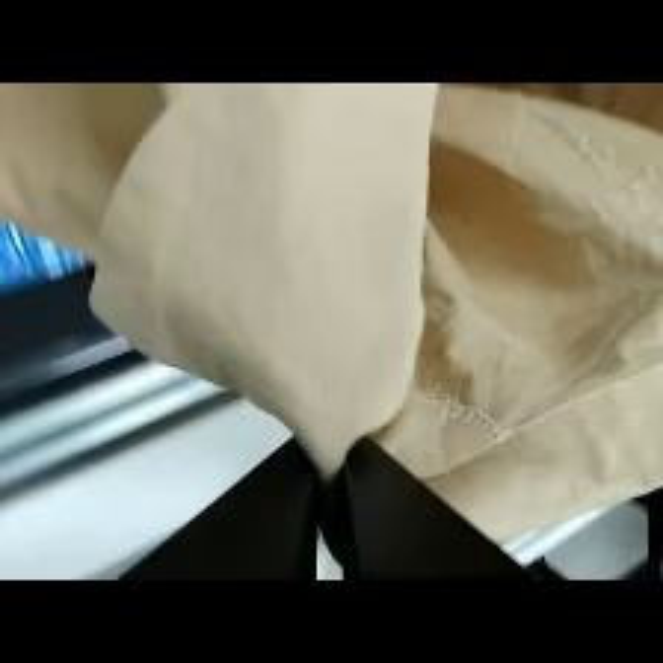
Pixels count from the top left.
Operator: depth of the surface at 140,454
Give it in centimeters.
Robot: 38.6 cm
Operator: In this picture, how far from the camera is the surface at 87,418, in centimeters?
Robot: 36.6 cm
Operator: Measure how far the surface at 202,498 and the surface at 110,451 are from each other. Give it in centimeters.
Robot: 6.4 cm
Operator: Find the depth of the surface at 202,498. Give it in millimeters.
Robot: 411 mm
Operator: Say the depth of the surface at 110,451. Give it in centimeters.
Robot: 37.7 cm
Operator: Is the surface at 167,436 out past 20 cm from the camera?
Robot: yep
